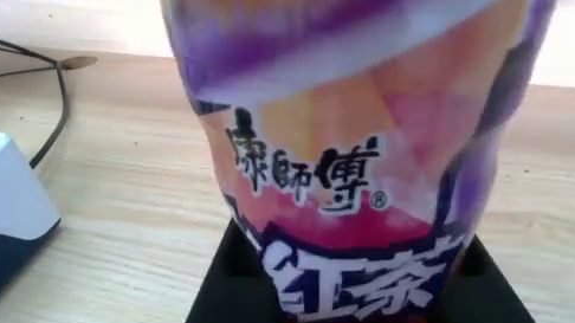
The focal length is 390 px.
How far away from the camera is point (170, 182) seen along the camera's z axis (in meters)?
0.31

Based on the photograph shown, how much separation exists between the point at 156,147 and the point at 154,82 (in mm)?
135

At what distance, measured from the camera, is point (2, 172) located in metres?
0.22

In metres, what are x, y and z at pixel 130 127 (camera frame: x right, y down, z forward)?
(-0.148, -0.032, 0.385)

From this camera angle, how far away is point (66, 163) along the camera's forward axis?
1.122 feet

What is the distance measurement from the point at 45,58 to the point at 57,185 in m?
0.28

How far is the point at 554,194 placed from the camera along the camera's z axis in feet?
0.92

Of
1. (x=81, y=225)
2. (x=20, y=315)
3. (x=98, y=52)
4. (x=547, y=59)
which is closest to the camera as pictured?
(x=20, y=315)

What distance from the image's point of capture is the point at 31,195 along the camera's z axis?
0.23 m

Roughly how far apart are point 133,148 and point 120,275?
0.477 ft

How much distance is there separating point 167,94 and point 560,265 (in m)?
0.39

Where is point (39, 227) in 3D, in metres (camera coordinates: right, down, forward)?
(-0.146, 0.039, 0.240)

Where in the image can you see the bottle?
(362, 140)

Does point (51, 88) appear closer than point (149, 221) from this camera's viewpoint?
No

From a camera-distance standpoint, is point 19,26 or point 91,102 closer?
point 91,102

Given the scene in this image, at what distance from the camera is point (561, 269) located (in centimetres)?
22.4

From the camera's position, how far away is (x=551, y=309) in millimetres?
201

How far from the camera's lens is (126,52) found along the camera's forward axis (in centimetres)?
54.4
